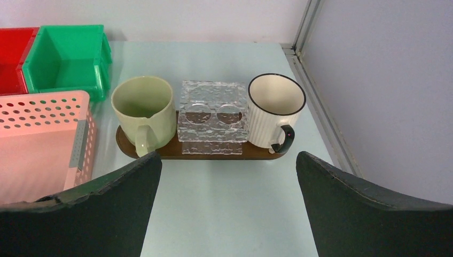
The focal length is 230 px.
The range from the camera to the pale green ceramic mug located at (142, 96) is 15 inches.
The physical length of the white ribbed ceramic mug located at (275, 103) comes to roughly 5 inches.
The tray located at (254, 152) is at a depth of 15 inches.
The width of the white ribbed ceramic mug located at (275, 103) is 3 inches.
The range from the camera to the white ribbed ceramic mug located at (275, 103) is 16 inches.
